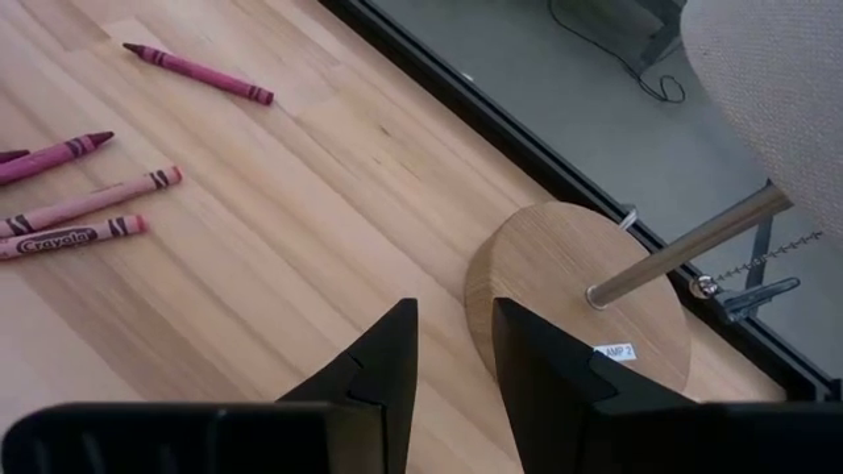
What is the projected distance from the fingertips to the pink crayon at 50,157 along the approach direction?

11 centimetres

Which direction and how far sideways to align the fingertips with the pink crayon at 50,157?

Left by 19 centimetres

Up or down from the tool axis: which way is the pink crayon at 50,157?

Up

